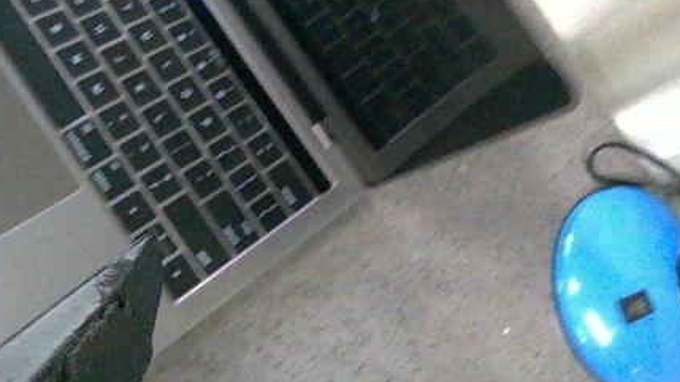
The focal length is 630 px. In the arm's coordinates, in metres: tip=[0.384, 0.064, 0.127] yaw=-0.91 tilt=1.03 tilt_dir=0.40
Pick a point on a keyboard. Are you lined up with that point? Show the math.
Keyboard: pixel (106, 32)
Spot straight below the gripper: (172, 358)
Gap right in the picture: about -0.059 m
Gap up in the picture: about 0.154 m
Picture right, in the arm's axes = (cos(yaw), sin(yaw)) = (cos(-0.91), sin(-0.91)) = (0.614, -0.790)
Picture up, in the arm's axes = (-sin(yaw), cos(yaw)) = (0.790, 0.614)
Move = gap right * picture right + gap up * picture up = -0.059 * (0.614, -0.790) + 0.154 * (0.790, 0.614) = (0.085, 0.141) m
Target = tip + move = (0.384, 0.064) + (0.085, 0.141) = (0.469, 0.205) m
Distance to move = sqrt(0.085^2 + 0.141^2) = 0.165 m
Lined up (within 0.02 m)? 0.165 >= 0.02, so no
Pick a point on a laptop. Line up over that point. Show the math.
Laptop: pixel (165, 2)
Spot straight below the gripper: (172, 358)
Gap right in the picture: about -0.032 m
Gap up in the picture: about 0.181 m
Picture right, in the arm's axes = (cos(yaw), sin(yaw)) = (cos(-0.91), sin(-0.91)) = (0.614, -0.790)
Picture up, in the arm's axes = (-sin(yaw), cos(yaw)) = (0.790, 0.614)
Move = gap right * picture right + gap up * picture up = -0.032 * (0.614, -0.790) + 0.181 * (0.790, 0.614) = (0.123, 0.136) m
Target = tip + move = (0.384, 0.064) + (0.123, 0.136) = (0.507, 0.200) m
Distance to move = sqrt(0.123^2 + 0.136^2) = 0.183 m
Lined up before the move (within 0.02 m)? 0.183 >= 0.02, so no
